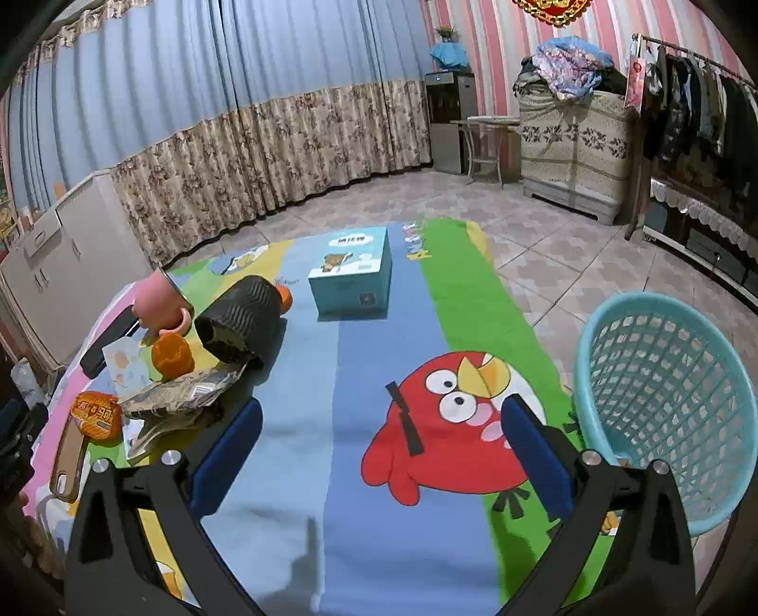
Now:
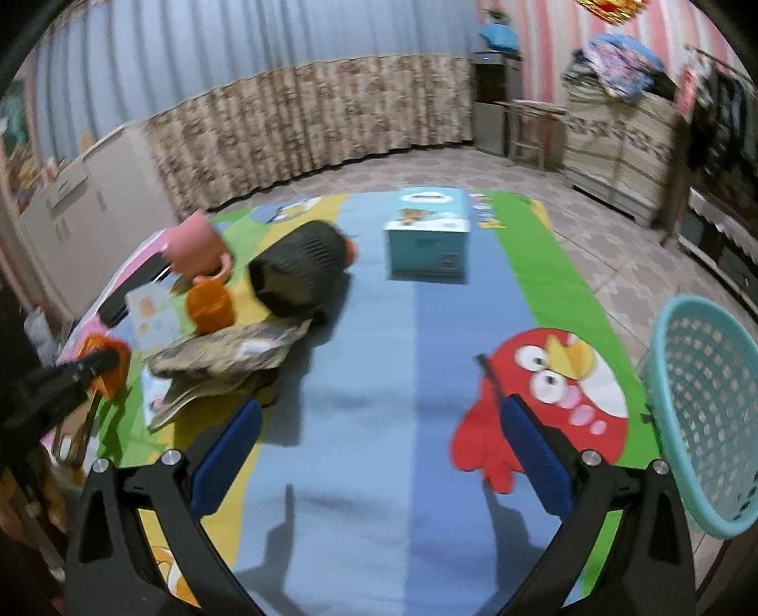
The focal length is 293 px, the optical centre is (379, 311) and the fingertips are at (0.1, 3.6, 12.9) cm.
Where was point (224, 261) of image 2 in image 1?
[184, 314]
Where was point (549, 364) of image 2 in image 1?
[459, 386]
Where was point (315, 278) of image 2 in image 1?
[247, 329]
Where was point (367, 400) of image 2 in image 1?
[293, 429]
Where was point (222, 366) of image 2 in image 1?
[175, 406]
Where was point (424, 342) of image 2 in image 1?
[341, 376]
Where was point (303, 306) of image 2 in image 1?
[245, 352]
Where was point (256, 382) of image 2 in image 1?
[207, 417]
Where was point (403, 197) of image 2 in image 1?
[331, 242]
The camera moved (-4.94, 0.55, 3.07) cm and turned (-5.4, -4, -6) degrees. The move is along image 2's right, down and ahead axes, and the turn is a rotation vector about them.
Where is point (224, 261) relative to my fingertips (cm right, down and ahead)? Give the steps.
Same point in image 1: (184, 314)
Lens distortion: too large to triangulate
Depth: about 29.9 cm
Right of the camera: about -17.8 cm
Down from the camera: about -5.7 cm
Offset = (right, down, depth) - fingertips = (-17.8, -5.7, 29.9) - (0.1, 3.6, 12.9) = (-17.9, -9.3, 17.0) cm
Would closing now pinch that exact spot? no
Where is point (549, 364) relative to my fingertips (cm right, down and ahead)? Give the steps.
Same point in image 1: (459, 386)
Lens distortion: too large to triangulate
Depth: about 17.6 cm
Right of the camera: about 11.7 cm
Down from the camera: about 3.7 cm
Offset = (right, down, depth) - fingertips = (11.7, 3.7, 17.6) - (0.1, 3.6, 12.9) = (11.6, 0.1, 4.7) cm
Would closing now pinch that exact spot? no
